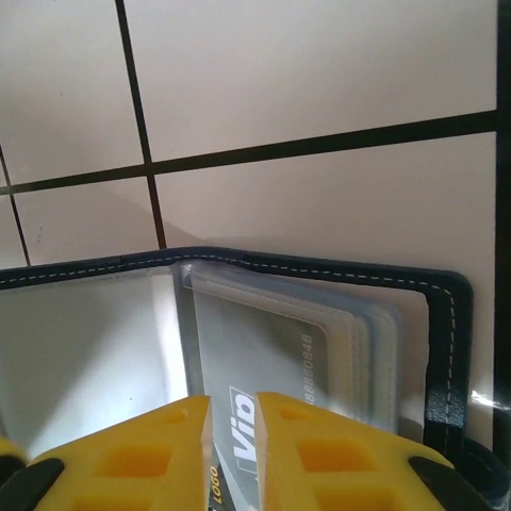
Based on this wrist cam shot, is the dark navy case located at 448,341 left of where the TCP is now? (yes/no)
No

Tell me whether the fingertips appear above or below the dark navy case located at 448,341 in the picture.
Below

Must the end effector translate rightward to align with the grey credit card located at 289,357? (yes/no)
Yes

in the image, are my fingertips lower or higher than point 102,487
Higher

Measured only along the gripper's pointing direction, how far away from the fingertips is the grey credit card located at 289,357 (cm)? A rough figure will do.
2

